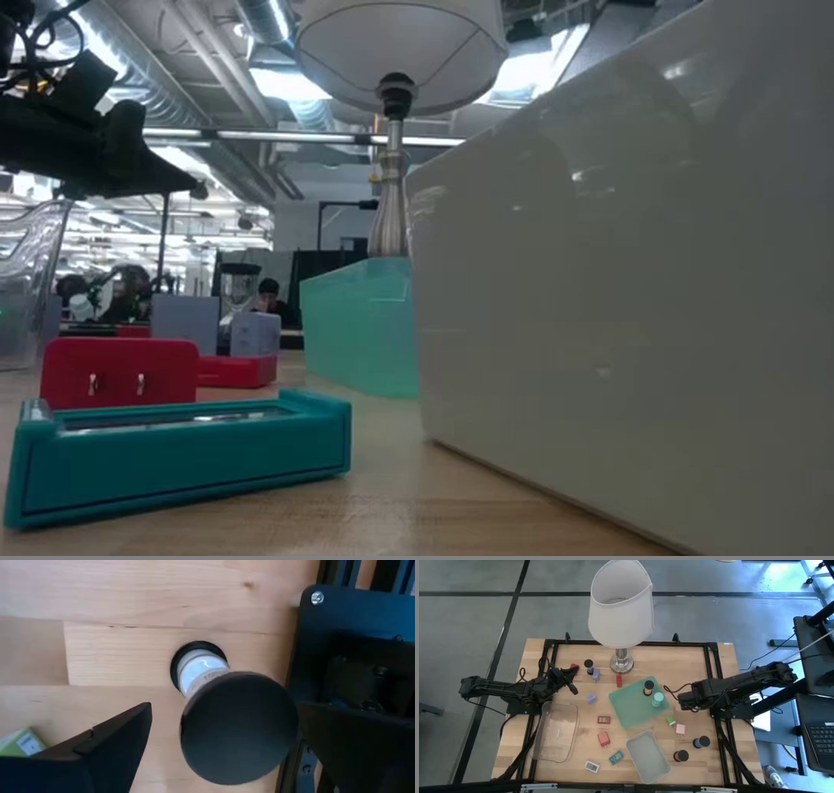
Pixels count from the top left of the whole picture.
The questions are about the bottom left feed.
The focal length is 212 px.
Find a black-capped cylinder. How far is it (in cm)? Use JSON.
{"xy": [237, 724], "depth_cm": 7.9}
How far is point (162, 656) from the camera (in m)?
0.163
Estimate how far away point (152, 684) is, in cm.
16.8
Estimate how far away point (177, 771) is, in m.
0.196
